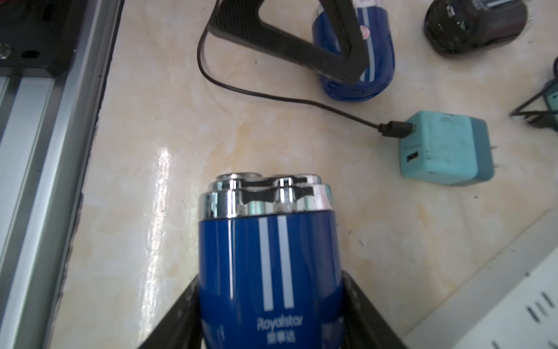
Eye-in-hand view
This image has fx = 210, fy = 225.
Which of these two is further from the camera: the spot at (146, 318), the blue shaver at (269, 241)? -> I'd go with the spot at (146, 318).
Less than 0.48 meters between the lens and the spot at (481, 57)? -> yes
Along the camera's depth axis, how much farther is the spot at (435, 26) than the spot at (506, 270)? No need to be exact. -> by 0.03 meters
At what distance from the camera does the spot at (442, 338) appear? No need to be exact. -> Close to 0.14 meters.
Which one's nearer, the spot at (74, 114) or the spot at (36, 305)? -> Should be the spot at (36, 305).
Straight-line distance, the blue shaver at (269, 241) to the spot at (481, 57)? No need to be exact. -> About 0.25 meters apart.
